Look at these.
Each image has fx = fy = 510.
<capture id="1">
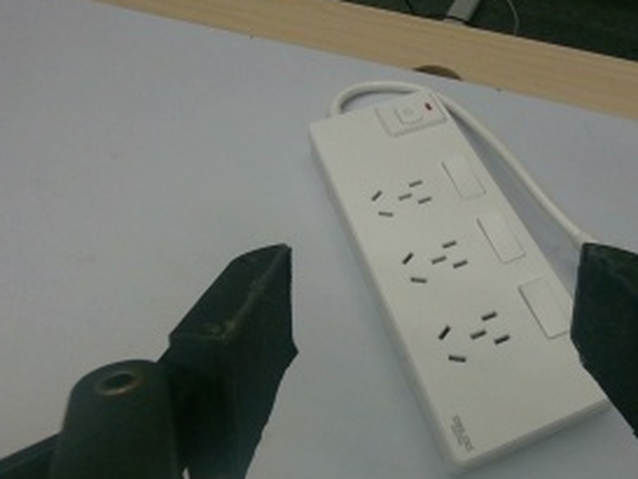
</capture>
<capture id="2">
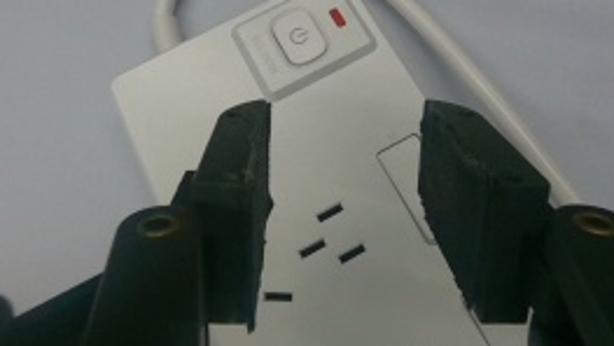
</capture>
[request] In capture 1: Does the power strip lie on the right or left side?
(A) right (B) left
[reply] A
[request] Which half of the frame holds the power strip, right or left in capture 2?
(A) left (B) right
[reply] A
